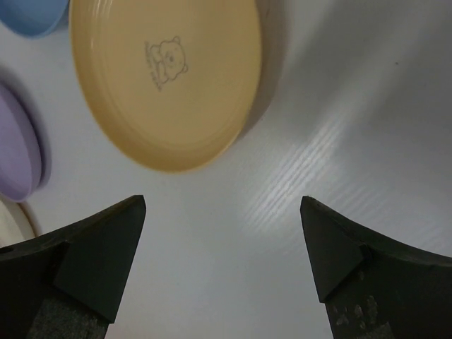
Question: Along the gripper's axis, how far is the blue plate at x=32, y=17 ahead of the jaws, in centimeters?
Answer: Roughly 25.1 cm.

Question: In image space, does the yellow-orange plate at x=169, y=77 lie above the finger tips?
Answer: Yes.

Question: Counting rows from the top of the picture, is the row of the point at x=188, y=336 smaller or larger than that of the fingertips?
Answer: Larger.

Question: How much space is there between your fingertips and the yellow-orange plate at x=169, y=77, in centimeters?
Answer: Roughly 15.1 cm.

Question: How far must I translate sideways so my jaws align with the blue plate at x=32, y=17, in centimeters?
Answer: 22.5 cm left.

